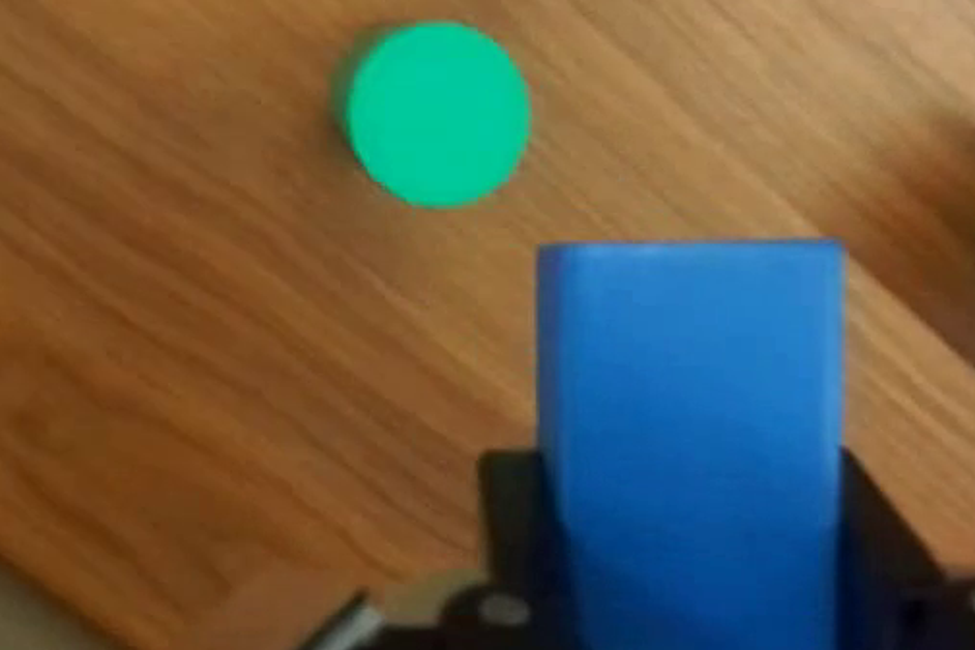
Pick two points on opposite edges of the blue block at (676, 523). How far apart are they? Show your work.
Real size ≈ 3.0 cm
Endpoints: (561, 523), (836, 523)
Size in the image = 836 - 561 = 275 px
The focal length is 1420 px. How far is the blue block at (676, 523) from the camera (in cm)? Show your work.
Depth = focal length × real size / size in the image = 1420 × 3.0 / 275 = 15.5 cm
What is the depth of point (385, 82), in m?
0.235
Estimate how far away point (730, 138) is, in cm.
30.9
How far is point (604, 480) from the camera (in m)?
0.153
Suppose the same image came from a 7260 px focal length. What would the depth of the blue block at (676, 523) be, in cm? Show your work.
Depth = focal length × real size / size in the image = 7260 × 3.0 / 275 = 79.2 cm
